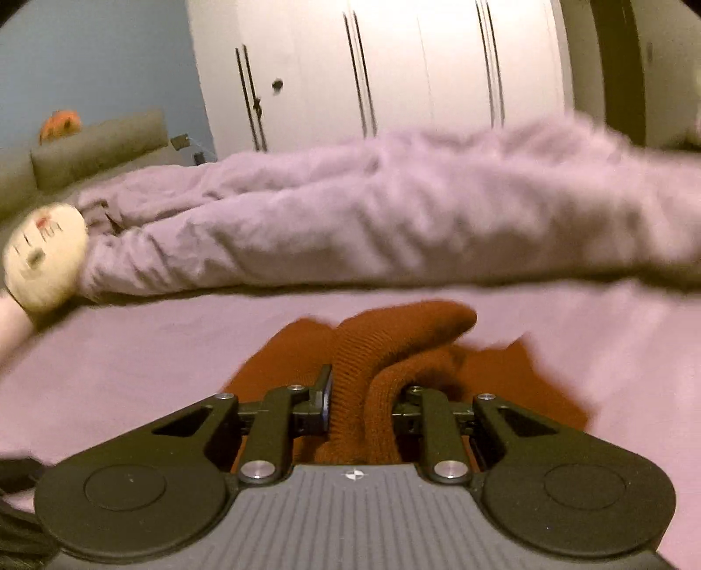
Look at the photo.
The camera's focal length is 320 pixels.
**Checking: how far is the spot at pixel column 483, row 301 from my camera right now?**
about 1.2 feet

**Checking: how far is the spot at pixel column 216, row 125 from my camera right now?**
about 6.9 feet

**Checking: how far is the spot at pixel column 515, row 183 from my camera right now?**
about 1.1 feet

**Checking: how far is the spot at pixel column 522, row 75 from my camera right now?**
about 4.6 feet

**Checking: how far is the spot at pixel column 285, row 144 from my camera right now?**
about 6.8 feet

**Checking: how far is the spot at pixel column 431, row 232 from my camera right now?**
about 1.2 feet

